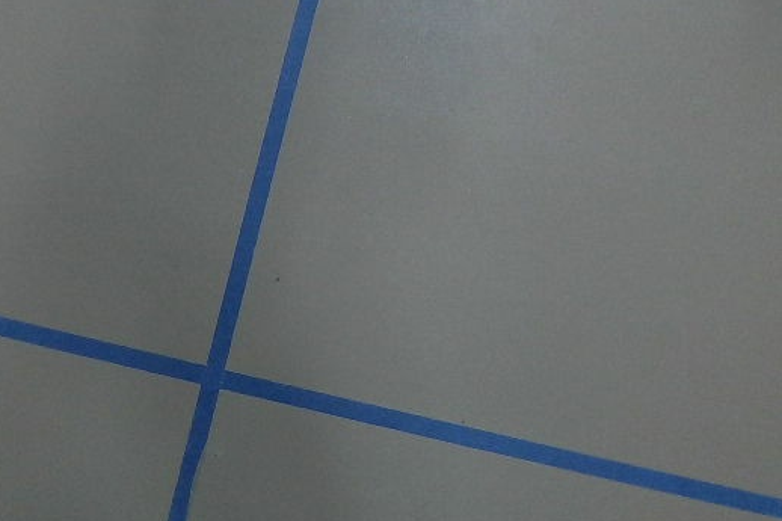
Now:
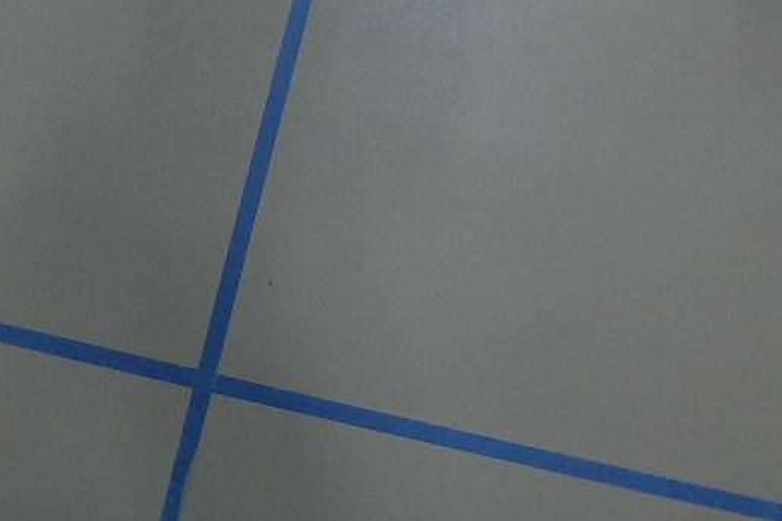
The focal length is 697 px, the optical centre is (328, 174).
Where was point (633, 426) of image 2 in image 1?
[643, 424]
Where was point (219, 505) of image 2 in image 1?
[228, 501]
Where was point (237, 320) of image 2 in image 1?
[246, 317]
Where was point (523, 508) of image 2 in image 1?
[532, 505]
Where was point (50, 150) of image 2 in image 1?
[59, 147]
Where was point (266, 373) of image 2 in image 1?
[274, 370]
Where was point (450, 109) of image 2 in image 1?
[459, 105]
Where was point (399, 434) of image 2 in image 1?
[407, 431]
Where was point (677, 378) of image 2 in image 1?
[687, 375]
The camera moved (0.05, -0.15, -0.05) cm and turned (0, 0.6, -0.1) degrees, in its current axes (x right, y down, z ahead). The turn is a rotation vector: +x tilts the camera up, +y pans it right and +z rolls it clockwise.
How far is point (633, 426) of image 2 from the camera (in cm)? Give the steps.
Same point in image 1: (643, 424)
Lens distortion: small
With the camera's turn undone = (643, 424) rotated by (0, -0.6, 0.1) degrees = (634, 423)
Parallax in y = 423 - 426 = -3 px, too small to triangulate
Estimated depth ≈ 37.1 cm
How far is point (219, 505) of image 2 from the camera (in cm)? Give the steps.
Same point in image 1: (228, 501)
Lens distortion: small
With the camera's turn undone = (228, 501) rotated by (0, -0.6, 0.1) degrees = (220, 501)
Parallax in y = 501 - 505 = -4 px, too small to triangulate
Estimated depth ≈ 36.3 cm
